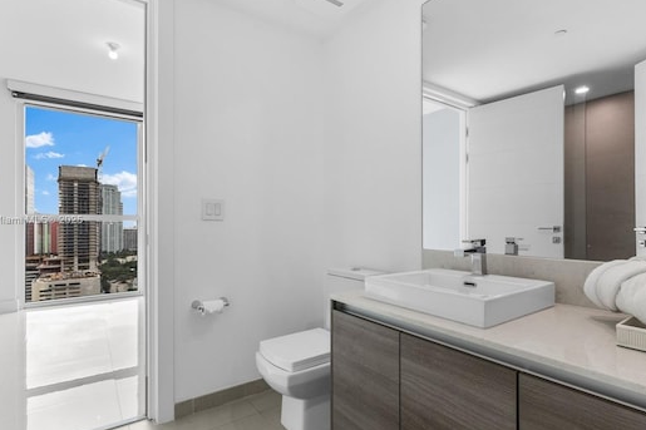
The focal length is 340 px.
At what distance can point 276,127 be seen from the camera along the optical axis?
2328 millimetres

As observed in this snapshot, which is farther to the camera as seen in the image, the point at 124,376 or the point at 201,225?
the point at 124,376

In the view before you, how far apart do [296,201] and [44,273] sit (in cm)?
331

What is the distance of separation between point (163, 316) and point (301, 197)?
3.73 ft

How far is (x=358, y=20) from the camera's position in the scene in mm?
2231

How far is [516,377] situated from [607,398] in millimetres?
180

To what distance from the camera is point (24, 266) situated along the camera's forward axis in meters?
3.63

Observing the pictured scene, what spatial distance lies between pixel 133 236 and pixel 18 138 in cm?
151

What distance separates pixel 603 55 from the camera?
1250mm

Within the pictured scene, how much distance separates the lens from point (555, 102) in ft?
4.60

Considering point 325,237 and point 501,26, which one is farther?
point 325,237

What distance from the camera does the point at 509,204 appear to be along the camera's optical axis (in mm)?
1549

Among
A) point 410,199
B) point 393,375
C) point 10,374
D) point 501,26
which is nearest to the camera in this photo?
point 393,375

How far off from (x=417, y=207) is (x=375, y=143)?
509mm

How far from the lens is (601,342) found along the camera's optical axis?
0.88 metres

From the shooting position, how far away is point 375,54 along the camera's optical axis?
6.93 feet

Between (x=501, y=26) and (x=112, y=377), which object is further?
(x=112, y=377)

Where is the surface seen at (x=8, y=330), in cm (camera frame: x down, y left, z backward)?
(108, 293, -317)

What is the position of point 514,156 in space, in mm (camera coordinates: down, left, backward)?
(-263, -860, -1537)

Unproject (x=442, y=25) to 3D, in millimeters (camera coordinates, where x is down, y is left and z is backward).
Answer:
(-956, -603, -1747)

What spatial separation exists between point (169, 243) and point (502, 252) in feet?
5.58

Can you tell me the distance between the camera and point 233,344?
6.98 ft

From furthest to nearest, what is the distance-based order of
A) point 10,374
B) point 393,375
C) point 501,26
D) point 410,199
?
point 10,374, point 410,199, point 501,26, point 393,375
